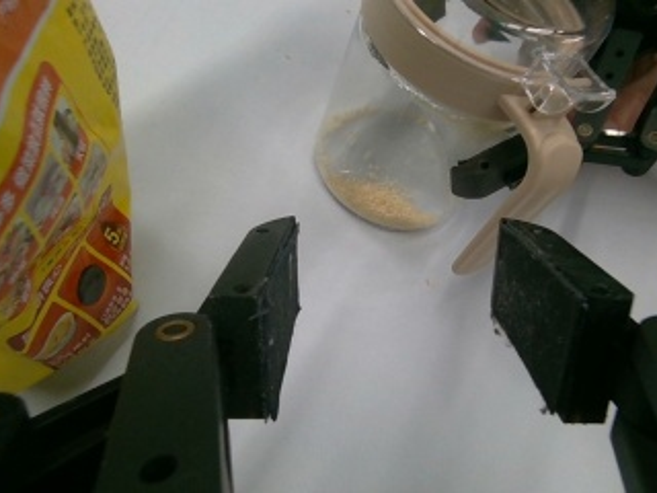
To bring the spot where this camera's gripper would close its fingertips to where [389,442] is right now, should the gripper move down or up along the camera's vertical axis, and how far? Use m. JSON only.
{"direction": "down", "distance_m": 0.067}

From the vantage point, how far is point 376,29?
151 mm

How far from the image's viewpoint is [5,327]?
10.8 centimetres

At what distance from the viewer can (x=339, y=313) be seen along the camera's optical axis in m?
0.186

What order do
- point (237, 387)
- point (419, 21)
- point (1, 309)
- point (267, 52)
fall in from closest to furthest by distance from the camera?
point (237, 387) → point (1, 309) → point (419, 21) → point (267, 52)

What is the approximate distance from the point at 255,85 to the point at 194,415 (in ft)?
0.673

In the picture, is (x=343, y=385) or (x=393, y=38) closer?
(x=393, y=38)

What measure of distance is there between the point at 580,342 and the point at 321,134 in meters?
0.172

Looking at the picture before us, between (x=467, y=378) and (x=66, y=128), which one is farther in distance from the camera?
(x=467, y=378)

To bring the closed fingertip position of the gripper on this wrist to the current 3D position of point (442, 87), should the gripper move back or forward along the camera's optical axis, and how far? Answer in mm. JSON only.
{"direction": "forward", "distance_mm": 32}

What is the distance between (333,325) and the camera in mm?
183

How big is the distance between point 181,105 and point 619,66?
0.634ft

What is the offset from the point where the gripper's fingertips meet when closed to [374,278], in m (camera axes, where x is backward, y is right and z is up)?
(-0.084, 0.005, -0.007)

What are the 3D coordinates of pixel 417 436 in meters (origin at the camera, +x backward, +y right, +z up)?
(-0.171, 0.035, -0.074)

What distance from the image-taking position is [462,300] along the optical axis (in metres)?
0.203

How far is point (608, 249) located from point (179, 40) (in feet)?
0.846

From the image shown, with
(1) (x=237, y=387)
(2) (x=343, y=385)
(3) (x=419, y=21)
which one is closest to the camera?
(1) (x=237, y=387)

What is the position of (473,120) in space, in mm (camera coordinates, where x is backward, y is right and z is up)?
(-155, 51, 45)

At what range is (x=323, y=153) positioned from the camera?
21.7cm

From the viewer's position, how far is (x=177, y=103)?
0.213 metres

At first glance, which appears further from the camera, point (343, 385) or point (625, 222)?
point (625, 222)

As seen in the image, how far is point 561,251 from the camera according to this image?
85mm

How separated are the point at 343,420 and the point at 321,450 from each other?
0.045 ft

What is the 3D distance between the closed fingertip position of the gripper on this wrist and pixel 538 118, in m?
0.075

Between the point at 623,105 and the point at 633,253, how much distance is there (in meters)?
0.098

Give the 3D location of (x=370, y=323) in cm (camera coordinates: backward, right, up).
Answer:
(-18.7, 1.8, -3.2)

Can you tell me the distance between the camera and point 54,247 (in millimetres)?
114
